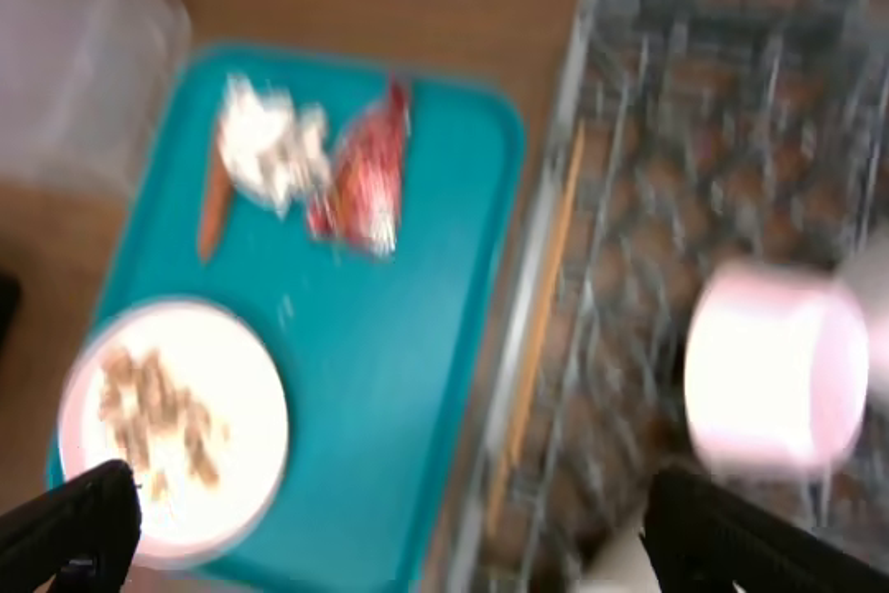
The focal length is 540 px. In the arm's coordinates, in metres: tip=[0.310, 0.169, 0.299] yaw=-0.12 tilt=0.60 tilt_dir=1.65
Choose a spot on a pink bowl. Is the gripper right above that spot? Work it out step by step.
Pink bowl: pixel (774, 363)
Spot straight below the gripper: (445, 406)
Error right in the image ~ 0.163 m
Error up in the image ~ 0.028 m
Image right, in the arm's axes = (cos(yaw), sin(yaw)) = (cos(-0.12), sin(-0.12)) = (0.993, -0.120)
Image up, in the arm's axes = (-sin(yaw), cos(yaw)) = (0.120, 0.993)
Move = error right * image right + error up * image up = 0.163 * (0.993, -0.120) + 0.028 * (0.120, 0.993) = (0.165, 0.008) m
Target = tip + move = (0.310, 0.169) + (0.165, 0.008) = (0.475, 0.177) m
Distance to move = sqrt(0.165**2 + 0.008**2) = 0.165 m
Lined up (within 0.02 m)? 0.165 >= 0.02, so no
